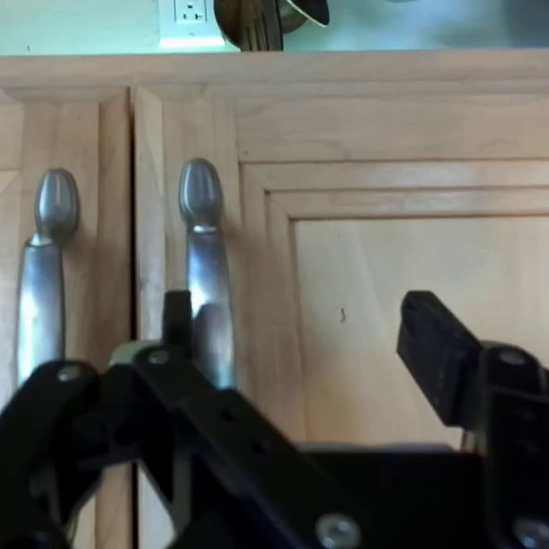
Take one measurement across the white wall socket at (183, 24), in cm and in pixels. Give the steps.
Real span ≈ 6.2 cm
Endpoints: (159, 24), (216, 24)
Span in pixels = 216 - 159 = 57 px
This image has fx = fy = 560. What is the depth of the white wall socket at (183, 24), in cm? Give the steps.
Depth = focal length · real span / span in pixels = 560 · 6.2 / 57 = 60.9 cm
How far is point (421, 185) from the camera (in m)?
0.212
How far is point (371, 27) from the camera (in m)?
0.613
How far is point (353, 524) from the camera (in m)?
0.070
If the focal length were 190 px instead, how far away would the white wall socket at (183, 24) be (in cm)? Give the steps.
Depth = focal length · real span / span in pixels = 190 · 6.2 / 57 = 20.7 cm
